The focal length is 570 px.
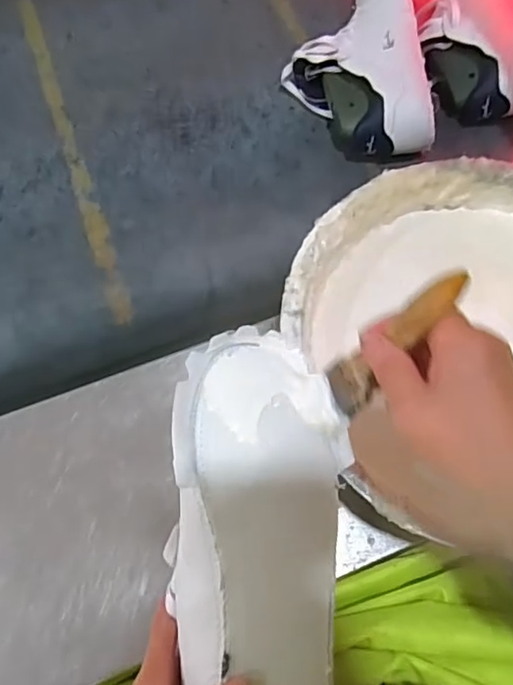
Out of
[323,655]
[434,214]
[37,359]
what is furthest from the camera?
[37,359]

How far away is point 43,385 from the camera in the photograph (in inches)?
22.37

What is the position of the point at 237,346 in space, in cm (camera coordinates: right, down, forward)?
(-1.2, 0.3, 37.9)

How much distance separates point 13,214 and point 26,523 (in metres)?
0.352

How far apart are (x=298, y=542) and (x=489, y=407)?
14.6 cm

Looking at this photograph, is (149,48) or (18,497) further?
(149,48)

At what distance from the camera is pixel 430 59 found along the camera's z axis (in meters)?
0.695

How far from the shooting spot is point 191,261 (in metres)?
0.617

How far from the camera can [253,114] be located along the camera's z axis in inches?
27.81

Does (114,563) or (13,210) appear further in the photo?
(13,210)

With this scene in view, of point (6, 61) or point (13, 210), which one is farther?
point (6, 61)

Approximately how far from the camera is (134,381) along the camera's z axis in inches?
20.07

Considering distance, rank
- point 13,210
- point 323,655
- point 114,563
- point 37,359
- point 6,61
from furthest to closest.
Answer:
point 6,61 > point 13,210 > point 37,359 > point 114,563 > point 323,655

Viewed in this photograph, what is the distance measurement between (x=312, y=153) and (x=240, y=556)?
496 millimetres

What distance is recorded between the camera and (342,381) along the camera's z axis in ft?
1.141

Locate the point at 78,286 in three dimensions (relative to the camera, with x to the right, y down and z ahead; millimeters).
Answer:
(-188, -59, 610)

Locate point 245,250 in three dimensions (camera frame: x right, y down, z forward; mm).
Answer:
(-11, -99, 619)

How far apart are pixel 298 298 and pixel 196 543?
0.208 metres

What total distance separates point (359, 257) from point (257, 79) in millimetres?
345

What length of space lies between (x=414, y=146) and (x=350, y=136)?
0.072 meters

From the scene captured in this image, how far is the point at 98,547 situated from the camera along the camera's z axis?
0.473 metres

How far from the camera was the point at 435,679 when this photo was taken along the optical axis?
0.401m

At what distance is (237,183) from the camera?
658 millimetres
